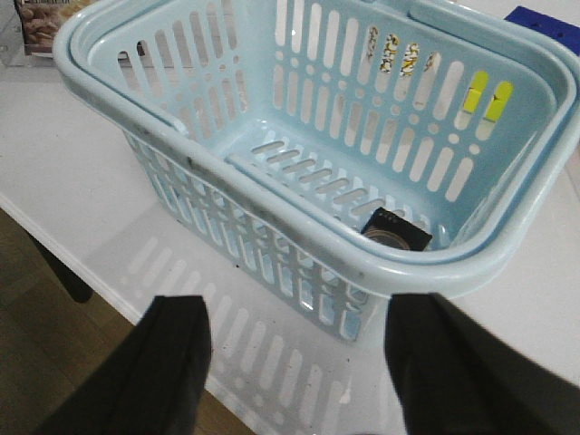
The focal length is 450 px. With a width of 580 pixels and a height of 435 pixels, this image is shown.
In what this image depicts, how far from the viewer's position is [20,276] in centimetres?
131.9

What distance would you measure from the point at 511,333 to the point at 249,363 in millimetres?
218

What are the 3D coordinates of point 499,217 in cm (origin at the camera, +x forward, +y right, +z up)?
(21.4, 10.1, -0.5)

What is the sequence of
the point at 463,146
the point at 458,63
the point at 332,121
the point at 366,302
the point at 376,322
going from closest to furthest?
the point at 366,302 → the point at 376,322 → the point at 458,63 → the point at 463,146 → the point at 332,121

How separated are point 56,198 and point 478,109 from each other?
1.318 ft

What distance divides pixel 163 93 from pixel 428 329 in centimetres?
34.9

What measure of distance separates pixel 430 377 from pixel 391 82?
33.3 cm

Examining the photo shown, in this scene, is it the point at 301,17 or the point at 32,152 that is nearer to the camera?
the point at 301,17

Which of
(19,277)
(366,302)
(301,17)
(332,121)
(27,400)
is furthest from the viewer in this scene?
(19,277)

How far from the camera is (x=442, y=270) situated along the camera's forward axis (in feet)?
0.64

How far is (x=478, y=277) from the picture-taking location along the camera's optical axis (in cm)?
19.9

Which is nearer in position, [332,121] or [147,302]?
[147,302]

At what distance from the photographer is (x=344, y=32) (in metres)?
0.38

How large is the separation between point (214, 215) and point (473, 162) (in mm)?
218

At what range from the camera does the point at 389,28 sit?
355 mm

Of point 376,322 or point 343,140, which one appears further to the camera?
point 343,140

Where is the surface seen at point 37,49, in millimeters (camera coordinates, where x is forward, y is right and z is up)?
(575, -319, 201)

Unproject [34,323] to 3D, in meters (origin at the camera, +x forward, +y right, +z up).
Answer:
(1.232, -0.690, -0.320)

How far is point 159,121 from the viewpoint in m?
0.25

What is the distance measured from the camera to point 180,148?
0.24 m

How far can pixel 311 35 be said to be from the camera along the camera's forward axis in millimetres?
413

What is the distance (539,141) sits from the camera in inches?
9.70

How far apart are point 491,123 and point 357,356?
21.2cm
